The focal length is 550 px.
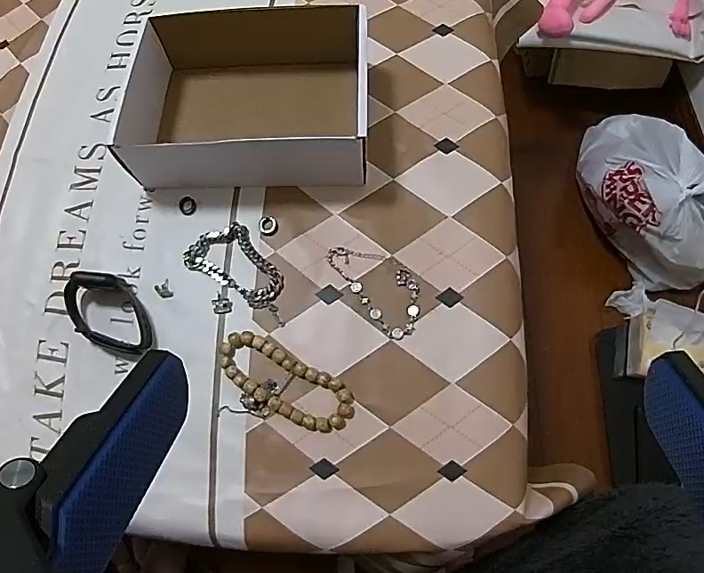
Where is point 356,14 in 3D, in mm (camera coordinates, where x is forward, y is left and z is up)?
(383, 0, 206)

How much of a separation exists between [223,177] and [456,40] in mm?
236

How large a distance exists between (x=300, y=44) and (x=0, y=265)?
0.321 m

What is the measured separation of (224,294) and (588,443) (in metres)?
0.632

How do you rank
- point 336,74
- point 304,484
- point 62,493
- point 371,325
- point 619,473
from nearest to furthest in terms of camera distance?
point 62,493 → point 304,484 → point 371,325 → point 336,74 → point 619,473

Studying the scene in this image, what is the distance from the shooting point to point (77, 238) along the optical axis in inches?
16.00

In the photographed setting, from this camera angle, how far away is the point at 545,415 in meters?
0.784

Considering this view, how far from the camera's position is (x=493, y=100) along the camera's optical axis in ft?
1.397

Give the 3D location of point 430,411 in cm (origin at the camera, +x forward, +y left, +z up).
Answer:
(36.4, -5.2, -8.6)

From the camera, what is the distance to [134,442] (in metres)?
0.095

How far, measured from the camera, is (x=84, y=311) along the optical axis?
0.391 meters

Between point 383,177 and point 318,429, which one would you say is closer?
point 318,429

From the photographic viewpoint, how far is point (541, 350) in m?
0.810

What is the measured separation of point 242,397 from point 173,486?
0.278ft

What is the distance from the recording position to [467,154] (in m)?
0.412

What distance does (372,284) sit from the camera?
1.277 feet

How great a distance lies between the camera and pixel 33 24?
47.5 cm

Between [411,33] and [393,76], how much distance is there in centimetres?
5.3

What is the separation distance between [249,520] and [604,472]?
2.029 ft

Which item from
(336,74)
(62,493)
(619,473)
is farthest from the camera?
(619,473)

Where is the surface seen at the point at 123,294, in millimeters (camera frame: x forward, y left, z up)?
(393, 174, -11)

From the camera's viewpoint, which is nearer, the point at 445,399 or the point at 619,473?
the point at 445,399

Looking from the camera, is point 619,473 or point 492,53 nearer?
point 492,53
